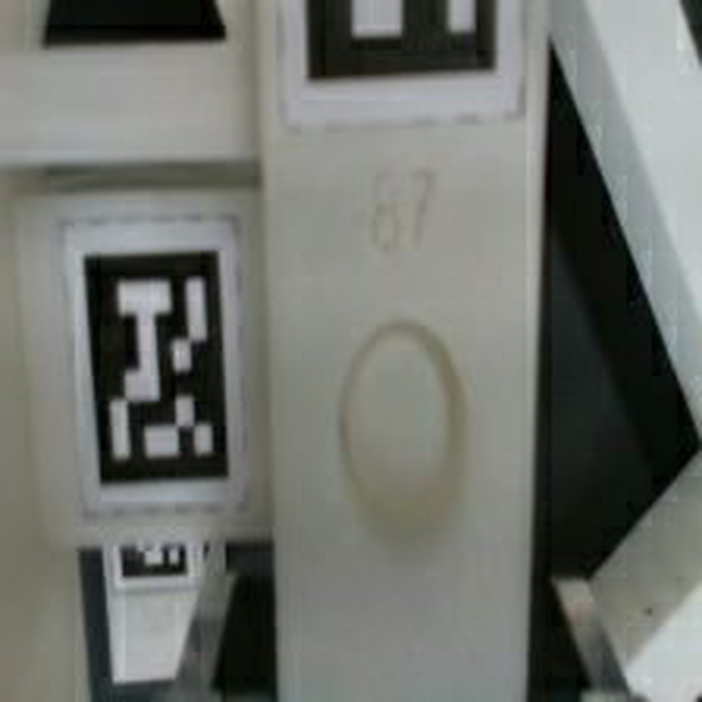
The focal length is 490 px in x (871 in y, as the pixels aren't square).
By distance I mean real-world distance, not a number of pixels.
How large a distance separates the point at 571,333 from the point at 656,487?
4.6 centimetres

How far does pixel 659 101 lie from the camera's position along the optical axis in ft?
0.440

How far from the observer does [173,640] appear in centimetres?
15.3

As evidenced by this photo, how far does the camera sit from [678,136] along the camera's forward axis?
0.135 meters

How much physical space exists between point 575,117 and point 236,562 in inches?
5.75

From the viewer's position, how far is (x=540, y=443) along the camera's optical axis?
176mm

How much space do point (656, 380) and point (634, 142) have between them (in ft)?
0.198

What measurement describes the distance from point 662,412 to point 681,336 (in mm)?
24

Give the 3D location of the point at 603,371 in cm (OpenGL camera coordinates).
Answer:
(8.6, -0.5, -17.3)

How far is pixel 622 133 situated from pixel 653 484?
7.8cm

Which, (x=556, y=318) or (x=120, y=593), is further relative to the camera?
(x=556, y=318)

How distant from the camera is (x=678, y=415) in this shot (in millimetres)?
175

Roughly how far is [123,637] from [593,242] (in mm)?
167

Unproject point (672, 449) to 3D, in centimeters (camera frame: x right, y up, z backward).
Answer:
(11.2, -2.1, -17.6)

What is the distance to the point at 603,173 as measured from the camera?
163 mm

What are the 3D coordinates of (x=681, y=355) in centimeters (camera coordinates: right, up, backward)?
(10.6, -0.2, -16.2)

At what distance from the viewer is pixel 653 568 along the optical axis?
166 millimetres

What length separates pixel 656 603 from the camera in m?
0.159

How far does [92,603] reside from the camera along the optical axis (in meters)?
0.185

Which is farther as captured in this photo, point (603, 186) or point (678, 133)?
point (603, 186)

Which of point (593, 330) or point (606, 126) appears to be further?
point (593, 330)
